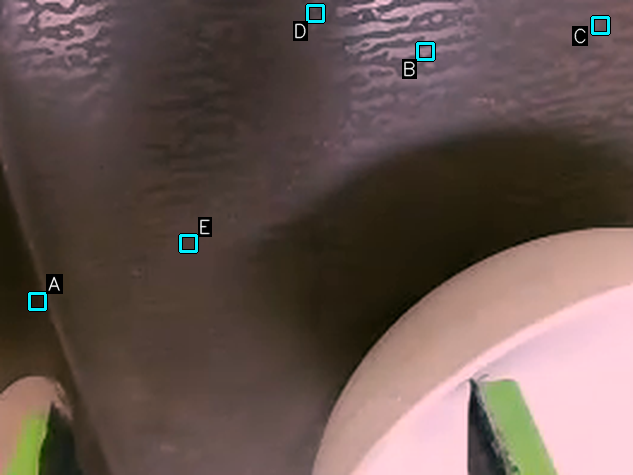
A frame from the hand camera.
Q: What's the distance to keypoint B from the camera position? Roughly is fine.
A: 15 cm.
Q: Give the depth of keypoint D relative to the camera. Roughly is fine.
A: 15 cm.
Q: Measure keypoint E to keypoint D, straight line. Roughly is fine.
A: 5 cm.
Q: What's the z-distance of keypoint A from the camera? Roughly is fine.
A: 16 cm.
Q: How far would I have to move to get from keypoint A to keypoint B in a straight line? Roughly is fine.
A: 9 cm.
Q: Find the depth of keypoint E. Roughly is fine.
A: 16 cm.
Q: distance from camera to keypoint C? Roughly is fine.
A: 16 cm.
